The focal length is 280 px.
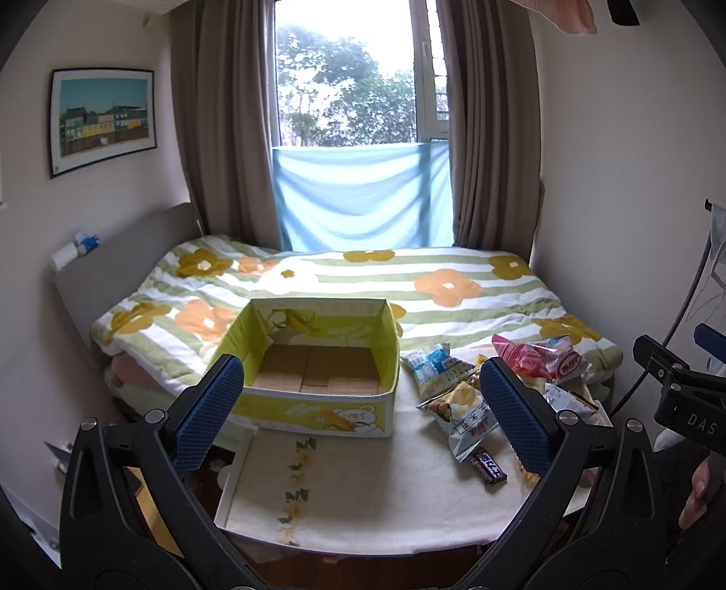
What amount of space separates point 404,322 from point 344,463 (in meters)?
0.662

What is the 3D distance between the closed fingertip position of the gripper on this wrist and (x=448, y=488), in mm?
357

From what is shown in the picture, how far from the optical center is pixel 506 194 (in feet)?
4.597

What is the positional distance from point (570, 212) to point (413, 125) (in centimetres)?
101.2

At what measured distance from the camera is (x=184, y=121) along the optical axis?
1256 mm

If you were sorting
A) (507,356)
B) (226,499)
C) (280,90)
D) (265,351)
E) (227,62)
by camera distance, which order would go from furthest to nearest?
(280,90) > (227,62) > (265,351) > (507,356) > (226,499)

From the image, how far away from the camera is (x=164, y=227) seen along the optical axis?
49.74 inches

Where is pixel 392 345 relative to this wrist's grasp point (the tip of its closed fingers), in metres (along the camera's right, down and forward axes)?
(0.053, 0.087, 0.353)

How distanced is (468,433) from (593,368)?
1.918 feet

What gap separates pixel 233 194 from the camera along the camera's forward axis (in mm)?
1570

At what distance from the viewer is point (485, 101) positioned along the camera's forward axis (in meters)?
1.151

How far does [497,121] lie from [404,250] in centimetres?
88.4

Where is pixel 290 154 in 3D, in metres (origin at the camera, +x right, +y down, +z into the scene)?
(-0.440, -0.745, 1.550)

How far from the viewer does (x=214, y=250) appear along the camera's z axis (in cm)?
140.7

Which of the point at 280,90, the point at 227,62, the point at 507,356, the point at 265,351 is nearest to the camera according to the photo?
the point at 507,356

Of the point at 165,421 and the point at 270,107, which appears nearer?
the point at 165,421

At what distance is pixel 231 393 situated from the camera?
0.093m

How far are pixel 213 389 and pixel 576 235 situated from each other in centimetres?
141.0

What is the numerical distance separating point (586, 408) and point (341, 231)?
1611 mm

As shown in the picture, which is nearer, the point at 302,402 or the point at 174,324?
the point at 302,402

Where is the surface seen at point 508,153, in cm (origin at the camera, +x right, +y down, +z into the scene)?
(80.3, -67.8, 128.7)

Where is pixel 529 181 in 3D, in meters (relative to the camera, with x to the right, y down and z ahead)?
(0.932, -0.532, 1.298)

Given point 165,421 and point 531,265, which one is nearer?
point 165,421

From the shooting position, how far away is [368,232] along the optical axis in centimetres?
174.7

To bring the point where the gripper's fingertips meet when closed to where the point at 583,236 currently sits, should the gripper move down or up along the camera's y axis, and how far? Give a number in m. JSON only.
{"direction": "up", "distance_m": 0.214}

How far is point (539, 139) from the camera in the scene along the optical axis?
3.820ft

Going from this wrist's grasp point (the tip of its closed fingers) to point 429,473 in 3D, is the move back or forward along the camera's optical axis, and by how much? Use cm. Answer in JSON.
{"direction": "forward", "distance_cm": 21.2}
